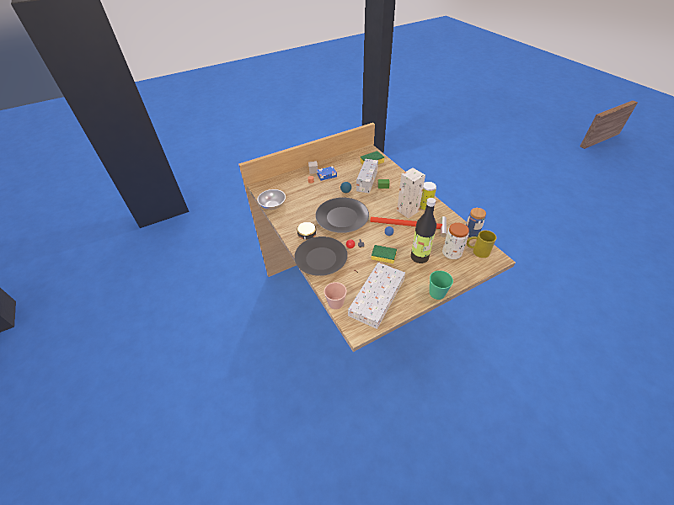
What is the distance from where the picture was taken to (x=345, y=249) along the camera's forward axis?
5.047ft

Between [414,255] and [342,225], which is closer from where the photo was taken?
[414,255]

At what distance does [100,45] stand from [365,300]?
202.8cm

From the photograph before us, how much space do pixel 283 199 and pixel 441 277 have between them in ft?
2.769

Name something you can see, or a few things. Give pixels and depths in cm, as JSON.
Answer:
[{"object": "can", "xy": [427, 193], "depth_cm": 165.6}, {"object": "box", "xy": [366, 176], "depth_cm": 181.0}, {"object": "cup", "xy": [441, 282], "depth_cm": 139.6}]

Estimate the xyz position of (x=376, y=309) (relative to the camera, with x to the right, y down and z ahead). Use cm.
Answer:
(14.0, 20.3, 130.5)

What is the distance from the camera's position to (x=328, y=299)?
1.312 metres

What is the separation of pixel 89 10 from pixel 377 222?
6.073 ft

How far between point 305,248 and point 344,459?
0.997 m

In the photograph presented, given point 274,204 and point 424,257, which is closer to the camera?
point 424,257

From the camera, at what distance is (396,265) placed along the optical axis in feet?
4.928

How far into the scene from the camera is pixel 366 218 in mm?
1678

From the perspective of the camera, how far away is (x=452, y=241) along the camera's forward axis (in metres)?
1.446

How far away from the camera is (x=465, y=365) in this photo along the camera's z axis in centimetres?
198.7

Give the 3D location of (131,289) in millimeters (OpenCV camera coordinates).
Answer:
(-1353, 242, 2408)

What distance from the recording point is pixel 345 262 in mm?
1490

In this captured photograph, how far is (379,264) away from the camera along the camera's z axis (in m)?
1.448
